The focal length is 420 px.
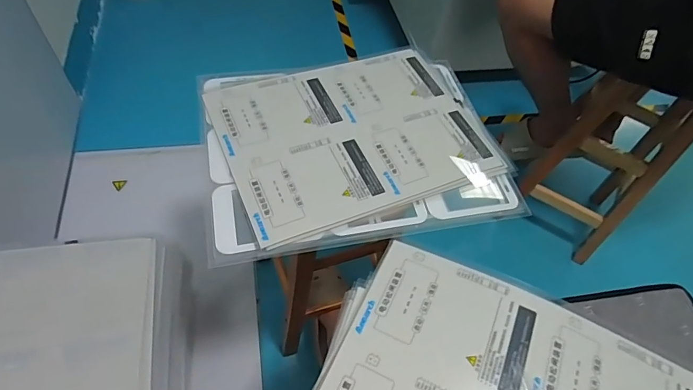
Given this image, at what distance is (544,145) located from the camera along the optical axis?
1146mm

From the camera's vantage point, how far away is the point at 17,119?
3.295ft

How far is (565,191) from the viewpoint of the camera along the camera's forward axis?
1507 mm

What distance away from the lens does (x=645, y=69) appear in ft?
2.469

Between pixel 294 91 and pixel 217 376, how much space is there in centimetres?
75.1

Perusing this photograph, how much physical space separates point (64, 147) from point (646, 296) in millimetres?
1479

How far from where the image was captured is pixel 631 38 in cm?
74.9

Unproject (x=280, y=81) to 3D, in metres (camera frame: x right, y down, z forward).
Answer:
(-0.104, -0.179, 0.658)

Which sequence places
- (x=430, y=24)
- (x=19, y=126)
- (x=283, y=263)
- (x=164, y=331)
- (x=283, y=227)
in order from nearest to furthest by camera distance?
(x=283, y=227)
(x=164, y=331)
(x=283, y=263)
(x=19, y=126)
(x=430, y=24)

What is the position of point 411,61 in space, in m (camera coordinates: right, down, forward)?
(0.113, -0.232, 0.725)

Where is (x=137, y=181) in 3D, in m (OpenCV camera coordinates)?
(-0.637, -0.040, 1.275)

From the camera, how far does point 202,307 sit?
42.91 inches

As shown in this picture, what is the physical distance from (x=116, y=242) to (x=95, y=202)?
1.687 ft

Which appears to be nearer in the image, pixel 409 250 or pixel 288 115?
pixel 409 250

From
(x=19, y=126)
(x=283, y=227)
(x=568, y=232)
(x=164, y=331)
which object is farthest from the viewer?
(x=568, y=232)

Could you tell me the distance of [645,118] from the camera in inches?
44.55

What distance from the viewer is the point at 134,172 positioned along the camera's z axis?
50.74 inches

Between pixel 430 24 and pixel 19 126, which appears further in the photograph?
pixel 430 24

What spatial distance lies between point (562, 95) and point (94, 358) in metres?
1.145

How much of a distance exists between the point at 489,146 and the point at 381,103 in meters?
0.178

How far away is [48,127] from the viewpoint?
3.753ft

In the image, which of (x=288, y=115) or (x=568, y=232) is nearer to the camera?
(x=288, y=115)

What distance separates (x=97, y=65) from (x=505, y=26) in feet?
4.494
